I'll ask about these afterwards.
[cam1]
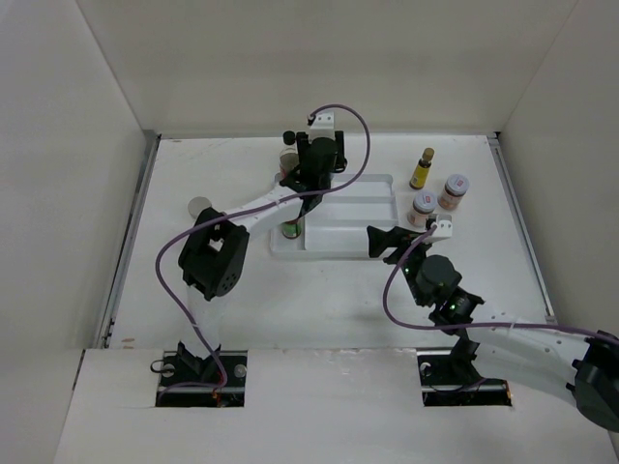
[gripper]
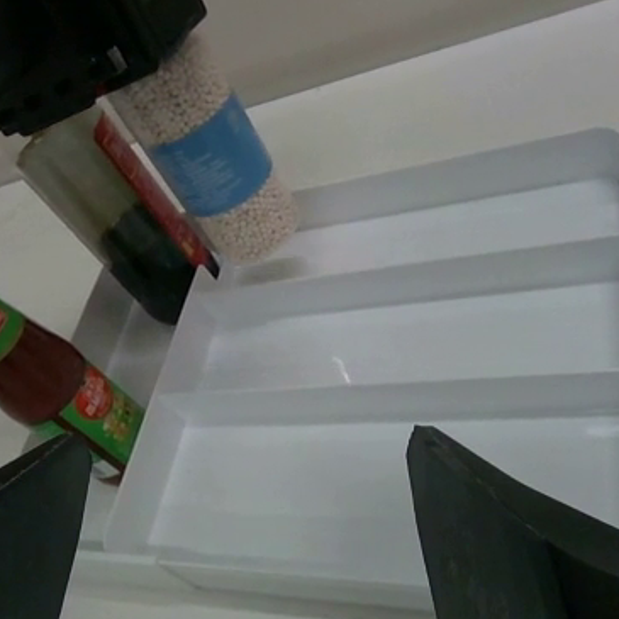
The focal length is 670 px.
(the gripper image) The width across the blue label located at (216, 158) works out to 56 mm.
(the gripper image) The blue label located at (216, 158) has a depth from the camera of 348 mm.
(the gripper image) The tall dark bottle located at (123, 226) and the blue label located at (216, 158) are 98 mm apart.
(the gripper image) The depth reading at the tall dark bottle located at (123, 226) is 419 mm.
